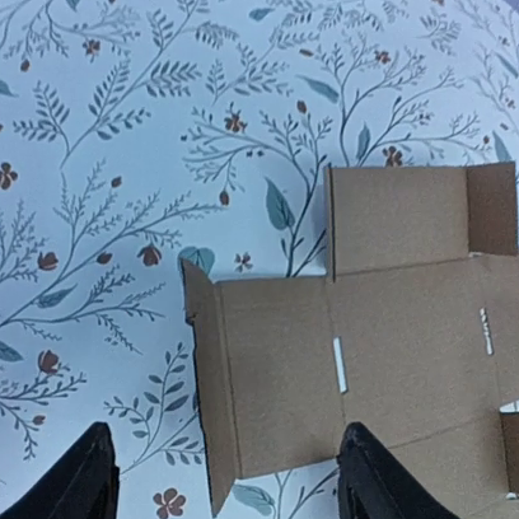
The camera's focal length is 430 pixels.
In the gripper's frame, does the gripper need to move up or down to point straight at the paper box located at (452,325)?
Down.
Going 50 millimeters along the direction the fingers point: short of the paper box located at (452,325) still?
Yes.
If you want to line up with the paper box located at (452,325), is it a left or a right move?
right
